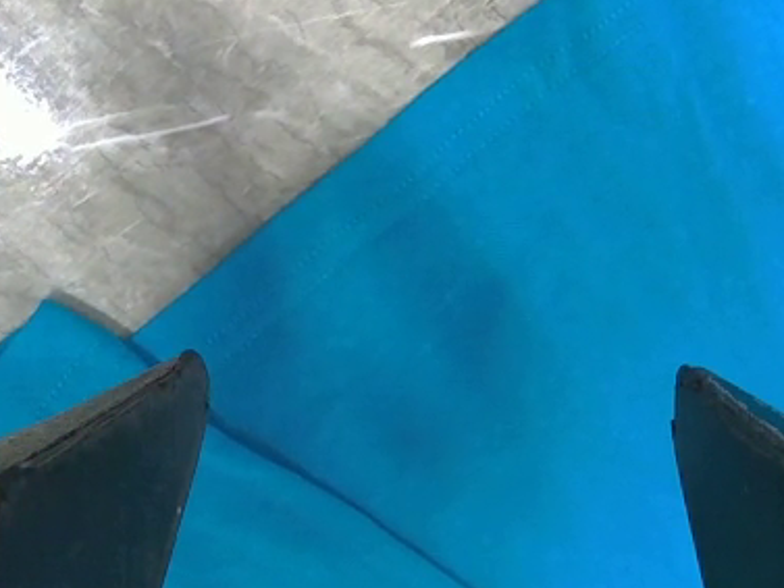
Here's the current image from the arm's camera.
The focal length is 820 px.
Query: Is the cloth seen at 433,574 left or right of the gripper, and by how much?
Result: 0.6 cm left
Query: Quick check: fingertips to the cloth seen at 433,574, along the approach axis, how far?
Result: 1.2 cm
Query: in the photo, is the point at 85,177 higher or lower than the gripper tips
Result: higher
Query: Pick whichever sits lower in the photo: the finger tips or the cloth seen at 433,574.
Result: the cloth seen at 433,574
